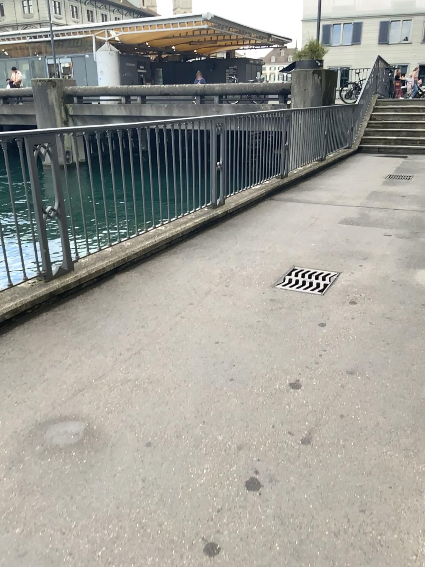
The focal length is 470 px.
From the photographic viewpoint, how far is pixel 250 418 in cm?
208

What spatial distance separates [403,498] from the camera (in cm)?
165

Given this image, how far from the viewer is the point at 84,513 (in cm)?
161

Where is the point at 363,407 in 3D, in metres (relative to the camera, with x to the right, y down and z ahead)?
(0.69, 0.59, 2.14)

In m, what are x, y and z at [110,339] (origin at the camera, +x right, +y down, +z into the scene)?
(-0.60, 0.37, 2.80)

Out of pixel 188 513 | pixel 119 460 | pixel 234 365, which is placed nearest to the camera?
pixel 188 513

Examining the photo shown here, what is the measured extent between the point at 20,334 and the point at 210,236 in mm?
2431

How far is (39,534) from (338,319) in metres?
2.12

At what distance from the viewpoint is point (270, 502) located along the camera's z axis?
164 cm

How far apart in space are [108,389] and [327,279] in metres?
2.08

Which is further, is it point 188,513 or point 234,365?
point 234,365

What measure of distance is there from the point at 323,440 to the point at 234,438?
0.36 metres

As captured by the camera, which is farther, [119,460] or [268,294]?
[268,294]

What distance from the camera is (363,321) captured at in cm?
300

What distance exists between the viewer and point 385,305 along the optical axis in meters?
3.21

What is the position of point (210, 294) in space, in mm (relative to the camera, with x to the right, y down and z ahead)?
(-9, 126, 3439)

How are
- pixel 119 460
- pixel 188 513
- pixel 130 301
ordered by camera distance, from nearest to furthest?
pixel 188 513 → pixel 119 460 → pixel 130 301

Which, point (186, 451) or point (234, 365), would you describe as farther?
point (234, 365)

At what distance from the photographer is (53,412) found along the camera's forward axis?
2.14m

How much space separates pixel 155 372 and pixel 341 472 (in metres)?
1.06

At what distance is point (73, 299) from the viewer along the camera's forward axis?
3387 millimetres

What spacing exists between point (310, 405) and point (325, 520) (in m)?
0.64

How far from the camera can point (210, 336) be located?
2.82 m
